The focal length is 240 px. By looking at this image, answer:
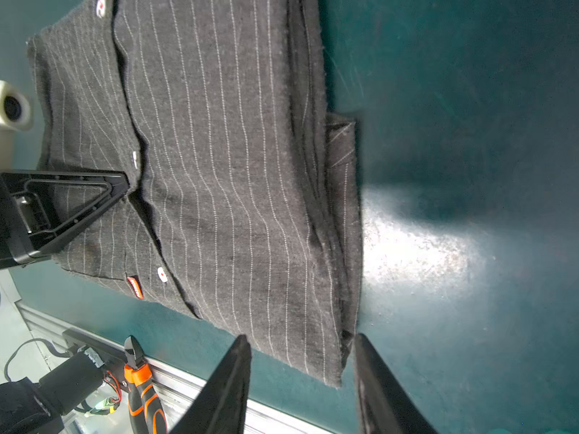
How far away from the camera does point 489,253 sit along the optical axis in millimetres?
122

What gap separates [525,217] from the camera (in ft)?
0.364

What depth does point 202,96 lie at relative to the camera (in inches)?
5.28

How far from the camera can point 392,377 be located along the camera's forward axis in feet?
0.234

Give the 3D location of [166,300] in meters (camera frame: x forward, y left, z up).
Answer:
(0.217, 0.107, -0.068)

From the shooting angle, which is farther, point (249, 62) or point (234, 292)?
point (234, 292)

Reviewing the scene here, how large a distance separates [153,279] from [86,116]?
137 millimetres

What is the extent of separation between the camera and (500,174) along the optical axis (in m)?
0.110

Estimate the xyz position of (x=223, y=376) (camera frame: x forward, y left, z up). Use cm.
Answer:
(7.3, 1.9, -4.4)

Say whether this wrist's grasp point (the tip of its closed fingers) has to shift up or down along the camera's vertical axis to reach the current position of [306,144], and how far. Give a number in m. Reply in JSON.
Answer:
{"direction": "up", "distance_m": 0.084}

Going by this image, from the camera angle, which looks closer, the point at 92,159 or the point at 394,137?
the point at 394,137

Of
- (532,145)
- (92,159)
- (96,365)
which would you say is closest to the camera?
(532,145)

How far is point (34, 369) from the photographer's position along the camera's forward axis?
23.25 inches

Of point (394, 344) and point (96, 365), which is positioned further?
point (96, 365)

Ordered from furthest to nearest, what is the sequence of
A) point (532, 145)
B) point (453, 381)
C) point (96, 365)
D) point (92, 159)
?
1. point (96, 365)
2. point (92, 159)
3. point (453, 381)
4. point (532, 145)

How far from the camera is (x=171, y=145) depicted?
156mm

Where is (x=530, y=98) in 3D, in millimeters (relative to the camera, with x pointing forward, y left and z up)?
(98, -100, 46)

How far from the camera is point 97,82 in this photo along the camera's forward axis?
0.580ft

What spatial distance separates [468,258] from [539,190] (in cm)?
4.2

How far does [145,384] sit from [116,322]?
0.303 feet

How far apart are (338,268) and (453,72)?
107 millimetres

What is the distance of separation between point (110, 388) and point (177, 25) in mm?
522

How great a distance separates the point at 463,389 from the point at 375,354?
124 mm

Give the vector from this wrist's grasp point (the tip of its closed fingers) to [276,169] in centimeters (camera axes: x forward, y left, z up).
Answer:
(3.2, 0.8, 7.2)

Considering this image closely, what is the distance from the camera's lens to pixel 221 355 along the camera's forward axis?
26.6 cm

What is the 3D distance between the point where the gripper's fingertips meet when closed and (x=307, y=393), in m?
0.162

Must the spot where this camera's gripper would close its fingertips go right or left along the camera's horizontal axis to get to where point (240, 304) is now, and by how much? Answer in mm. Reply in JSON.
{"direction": "left", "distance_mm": 35}
